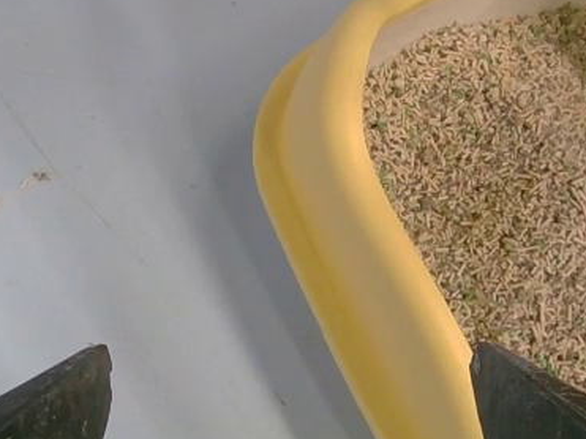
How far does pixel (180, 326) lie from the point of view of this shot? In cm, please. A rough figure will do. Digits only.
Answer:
35
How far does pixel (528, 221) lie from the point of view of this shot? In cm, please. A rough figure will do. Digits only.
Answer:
34
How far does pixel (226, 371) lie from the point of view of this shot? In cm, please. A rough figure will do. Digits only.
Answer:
34
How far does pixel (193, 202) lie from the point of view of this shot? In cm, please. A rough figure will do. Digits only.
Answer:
37
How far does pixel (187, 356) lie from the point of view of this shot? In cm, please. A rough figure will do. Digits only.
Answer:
34
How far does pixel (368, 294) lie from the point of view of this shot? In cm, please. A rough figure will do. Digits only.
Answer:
25
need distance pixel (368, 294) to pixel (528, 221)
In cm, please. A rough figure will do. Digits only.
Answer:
14
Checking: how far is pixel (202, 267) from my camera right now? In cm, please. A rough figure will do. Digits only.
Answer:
36
